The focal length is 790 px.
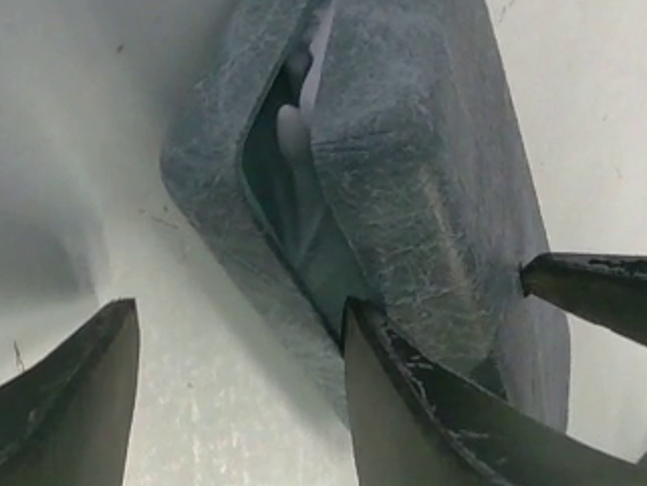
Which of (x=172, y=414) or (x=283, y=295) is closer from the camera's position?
(x=283, y=295)

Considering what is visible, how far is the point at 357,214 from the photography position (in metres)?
0.121

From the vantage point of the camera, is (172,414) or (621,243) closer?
(172,414)

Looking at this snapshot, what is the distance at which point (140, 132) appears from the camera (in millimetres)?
140

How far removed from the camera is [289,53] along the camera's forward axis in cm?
12.7

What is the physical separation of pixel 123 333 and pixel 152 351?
0.104 feet

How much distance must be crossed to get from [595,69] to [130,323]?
0.191 meters

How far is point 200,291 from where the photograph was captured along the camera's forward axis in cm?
16.5

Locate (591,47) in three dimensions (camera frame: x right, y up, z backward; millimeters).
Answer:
(85, 63, -256)

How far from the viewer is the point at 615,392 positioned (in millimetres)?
409

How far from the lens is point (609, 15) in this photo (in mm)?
258

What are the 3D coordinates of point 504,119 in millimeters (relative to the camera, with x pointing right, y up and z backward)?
(37, 25, -165)

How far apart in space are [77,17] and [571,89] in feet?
0.584

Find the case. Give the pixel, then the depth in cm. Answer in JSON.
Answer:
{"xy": [422, 99], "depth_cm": 11.1}

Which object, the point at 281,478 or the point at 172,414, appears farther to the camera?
the point at 281,478

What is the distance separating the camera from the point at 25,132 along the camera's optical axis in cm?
12.4

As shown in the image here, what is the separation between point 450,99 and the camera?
12.1 cm

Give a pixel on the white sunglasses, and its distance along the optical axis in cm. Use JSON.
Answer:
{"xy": [299, 99], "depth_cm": 12.7}

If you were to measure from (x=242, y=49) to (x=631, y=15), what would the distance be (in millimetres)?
188
